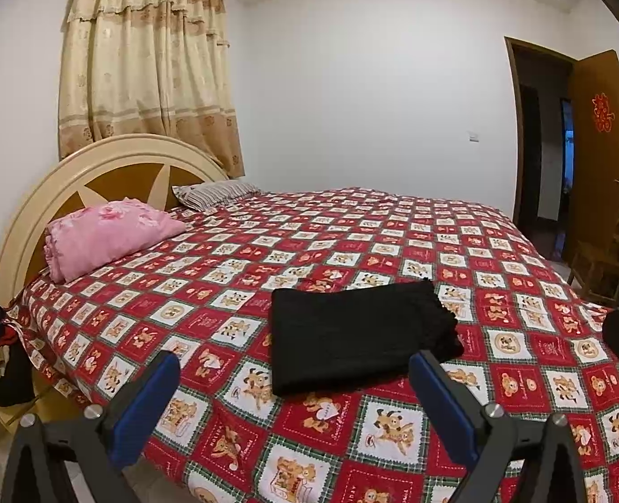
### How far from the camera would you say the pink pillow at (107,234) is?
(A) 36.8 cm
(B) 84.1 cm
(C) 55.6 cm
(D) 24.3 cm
B

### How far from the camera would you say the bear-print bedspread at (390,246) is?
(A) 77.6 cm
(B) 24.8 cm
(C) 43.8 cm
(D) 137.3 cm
A

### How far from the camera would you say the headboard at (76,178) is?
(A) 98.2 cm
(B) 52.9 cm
A

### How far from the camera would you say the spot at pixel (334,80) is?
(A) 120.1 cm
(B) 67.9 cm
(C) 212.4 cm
C

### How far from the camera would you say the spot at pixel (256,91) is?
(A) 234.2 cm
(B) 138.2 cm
A

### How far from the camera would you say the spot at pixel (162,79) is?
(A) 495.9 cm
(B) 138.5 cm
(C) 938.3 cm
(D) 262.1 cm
B

